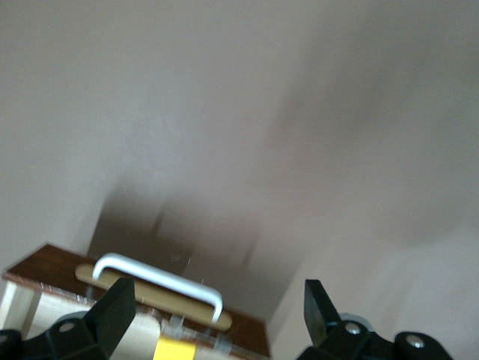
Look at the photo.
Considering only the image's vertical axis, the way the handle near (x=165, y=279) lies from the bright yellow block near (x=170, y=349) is up.
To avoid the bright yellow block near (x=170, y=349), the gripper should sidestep right.
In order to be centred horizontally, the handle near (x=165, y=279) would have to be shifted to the right.
